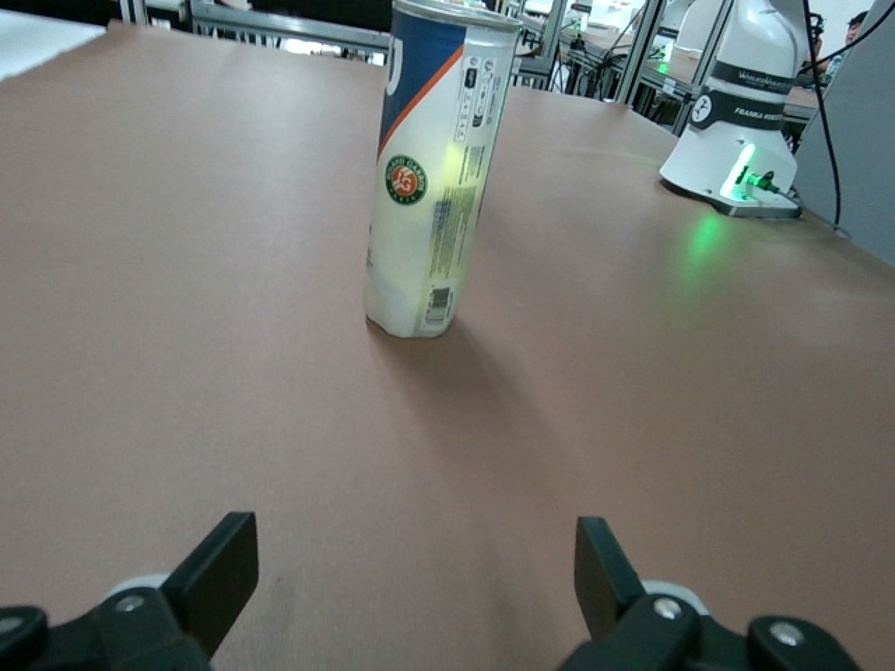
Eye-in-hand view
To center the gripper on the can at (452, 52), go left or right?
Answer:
right
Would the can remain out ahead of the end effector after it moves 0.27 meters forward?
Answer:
no
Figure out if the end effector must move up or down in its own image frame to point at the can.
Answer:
up
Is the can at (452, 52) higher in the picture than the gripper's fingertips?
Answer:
yes
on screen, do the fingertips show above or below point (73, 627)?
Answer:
above
